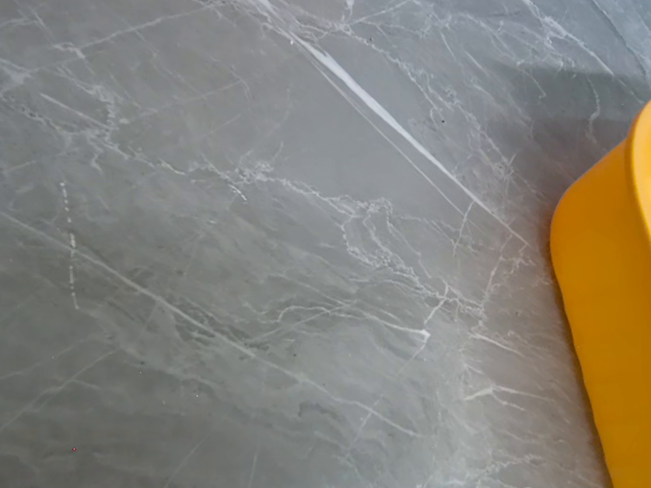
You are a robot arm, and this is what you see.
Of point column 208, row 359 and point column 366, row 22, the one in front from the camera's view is point column 208, row 359.
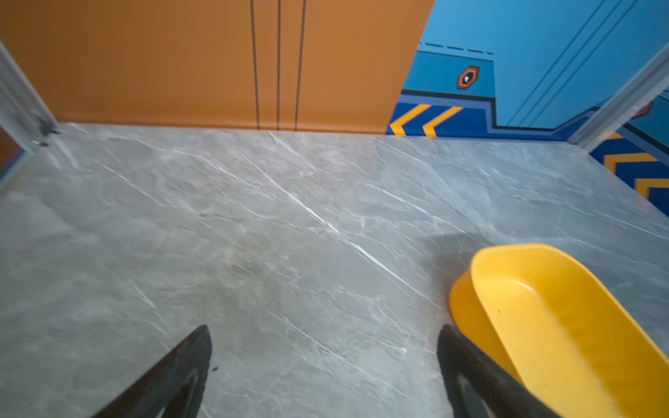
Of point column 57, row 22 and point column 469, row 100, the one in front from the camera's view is point column 57, row 22.
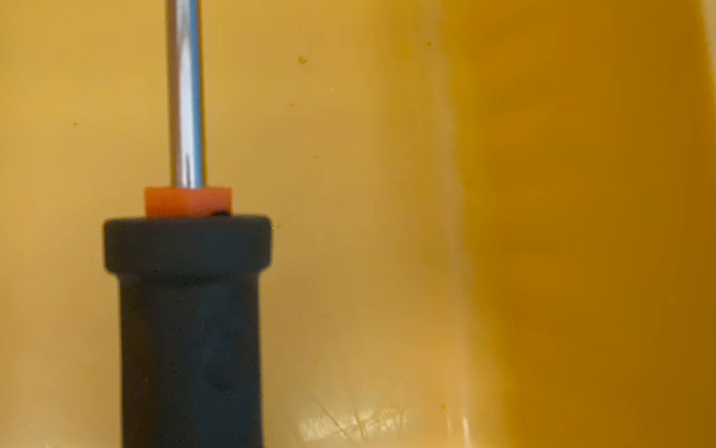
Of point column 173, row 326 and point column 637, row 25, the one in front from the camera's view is point column 173, row 326.
